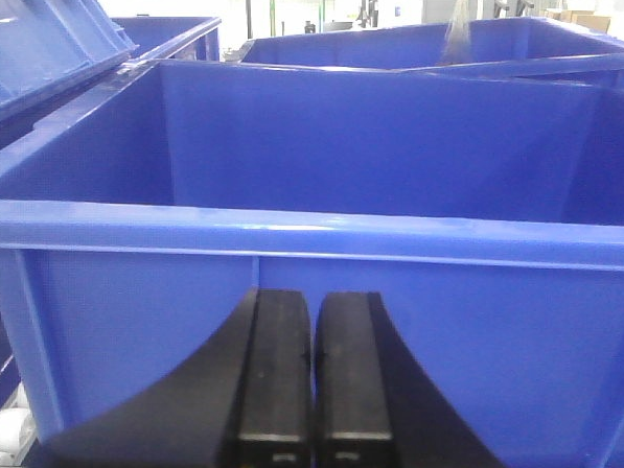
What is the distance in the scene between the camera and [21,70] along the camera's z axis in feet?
1.304

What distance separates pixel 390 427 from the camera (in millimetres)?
73

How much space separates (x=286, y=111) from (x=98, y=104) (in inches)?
8.39

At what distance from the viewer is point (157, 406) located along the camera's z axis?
71 mm

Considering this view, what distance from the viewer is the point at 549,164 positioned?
1.808 ft

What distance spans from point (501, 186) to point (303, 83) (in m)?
0.239

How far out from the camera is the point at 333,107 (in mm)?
524

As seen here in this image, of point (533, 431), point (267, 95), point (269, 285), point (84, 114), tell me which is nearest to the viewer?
point (269, 285)

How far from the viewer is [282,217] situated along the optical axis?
0.221 metres

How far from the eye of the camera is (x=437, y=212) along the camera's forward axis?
0.568 metres

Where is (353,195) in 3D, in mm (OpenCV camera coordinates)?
(46, -42, 562)

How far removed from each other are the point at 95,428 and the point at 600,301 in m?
0.246

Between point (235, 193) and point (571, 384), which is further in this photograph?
point (235, 193)

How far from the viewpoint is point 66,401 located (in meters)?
0.270

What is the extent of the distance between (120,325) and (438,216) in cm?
40.0

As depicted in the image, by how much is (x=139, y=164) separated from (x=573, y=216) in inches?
17.29

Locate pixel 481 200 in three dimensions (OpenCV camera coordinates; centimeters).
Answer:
(18.3, -3.7, 56.6)

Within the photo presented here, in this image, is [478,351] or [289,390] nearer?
[289,390]

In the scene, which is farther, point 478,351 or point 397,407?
point 478,351

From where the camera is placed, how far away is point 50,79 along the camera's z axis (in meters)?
0.421

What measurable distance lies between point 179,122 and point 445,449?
0.503 meters

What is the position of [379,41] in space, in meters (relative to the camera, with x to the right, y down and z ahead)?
(0.114, -0.325, 0.859)

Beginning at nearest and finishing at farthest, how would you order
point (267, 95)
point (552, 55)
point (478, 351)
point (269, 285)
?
1. point (269, 285)
2. point (478, 351)
3. point (267, 95)
4. point (552, 55)
